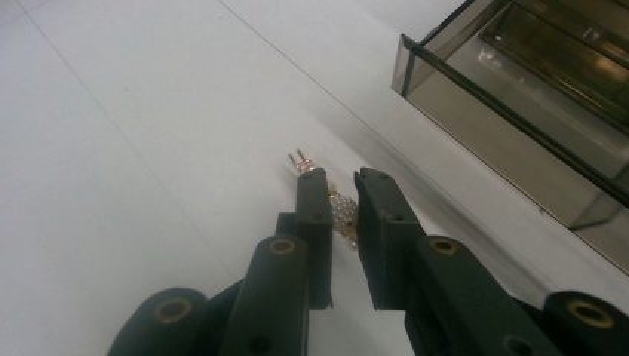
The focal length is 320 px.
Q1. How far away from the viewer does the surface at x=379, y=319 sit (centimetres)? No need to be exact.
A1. about 13 centimetres

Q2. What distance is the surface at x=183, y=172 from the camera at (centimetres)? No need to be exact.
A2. about 15 centimetres

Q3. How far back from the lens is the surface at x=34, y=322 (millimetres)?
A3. about 132 millimetres

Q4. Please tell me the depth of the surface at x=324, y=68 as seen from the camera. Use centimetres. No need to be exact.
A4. about 17 centimetres

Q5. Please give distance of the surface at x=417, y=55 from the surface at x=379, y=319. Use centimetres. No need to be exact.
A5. about 10 centimetres

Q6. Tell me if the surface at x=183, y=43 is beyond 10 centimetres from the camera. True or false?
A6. true

